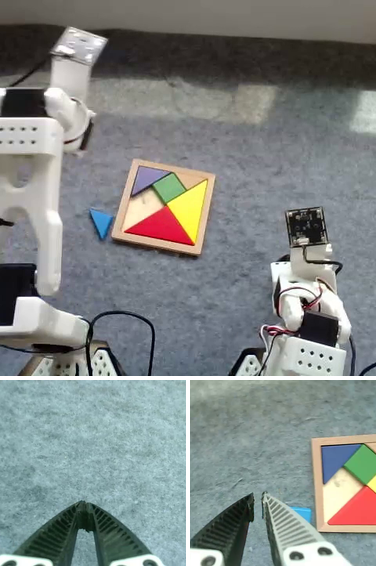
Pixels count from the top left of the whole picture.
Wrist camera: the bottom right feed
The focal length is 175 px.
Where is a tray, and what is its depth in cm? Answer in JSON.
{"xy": [316, 485], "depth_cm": 22.5}
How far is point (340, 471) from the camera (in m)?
0.224
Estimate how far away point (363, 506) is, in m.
0.220
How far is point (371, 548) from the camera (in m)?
0.233
